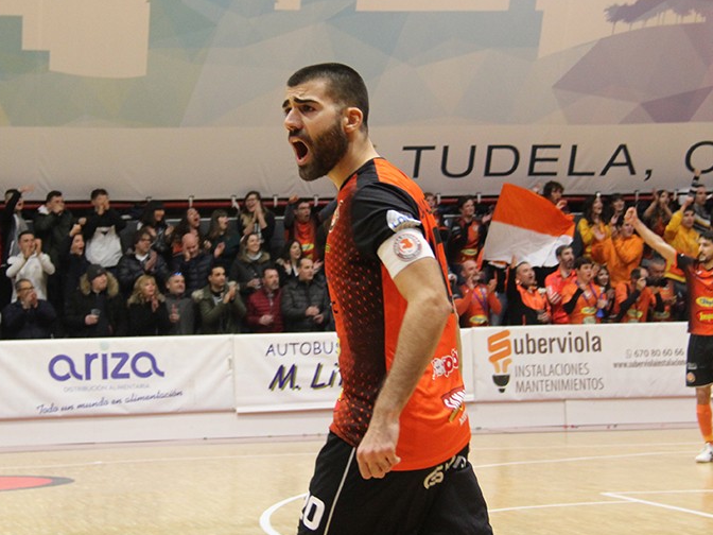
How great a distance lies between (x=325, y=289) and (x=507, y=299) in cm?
300

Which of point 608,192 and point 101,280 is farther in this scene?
point 608,192

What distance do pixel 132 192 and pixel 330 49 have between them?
4.48 meters

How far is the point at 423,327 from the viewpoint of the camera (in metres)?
3.21

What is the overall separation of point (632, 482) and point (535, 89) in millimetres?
11049

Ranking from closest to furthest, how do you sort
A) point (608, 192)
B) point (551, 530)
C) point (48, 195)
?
point (551, 530)
point (48, 195)
point (608, 192)

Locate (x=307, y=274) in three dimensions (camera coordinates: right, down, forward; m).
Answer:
(-0.76, 0.11, 16.55)

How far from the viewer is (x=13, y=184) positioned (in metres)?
18.8

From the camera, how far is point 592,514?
326 inches

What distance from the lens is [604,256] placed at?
18785 millimetres

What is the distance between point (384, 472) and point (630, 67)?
705 inches

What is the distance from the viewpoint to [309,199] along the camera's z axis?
2029cm

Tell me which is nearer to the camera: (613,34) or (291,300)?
(291,300)

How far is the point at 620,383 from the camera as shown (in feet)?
54.1

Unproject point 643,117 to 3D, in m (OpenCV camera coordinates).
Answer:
(5.48, -2.87, 20.77)

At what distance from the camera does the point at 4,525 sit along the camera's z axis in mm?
8047

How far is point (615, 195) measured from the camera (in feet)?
68.0

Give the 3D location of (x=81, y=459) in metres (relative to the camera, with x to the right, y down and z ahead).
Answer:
(-3.32, 2.31, 12.91)

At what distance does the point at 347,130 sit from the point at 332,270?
1.57 feet

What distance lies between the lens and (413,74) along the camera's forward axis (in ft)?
62.9

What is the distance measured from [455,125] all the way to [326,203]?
282 cm

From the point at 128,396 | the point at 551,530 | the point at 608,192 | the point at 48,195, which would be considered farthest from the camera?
the point at 608,192

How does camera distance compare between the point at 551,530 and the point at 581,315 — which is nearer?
the point at 551,530
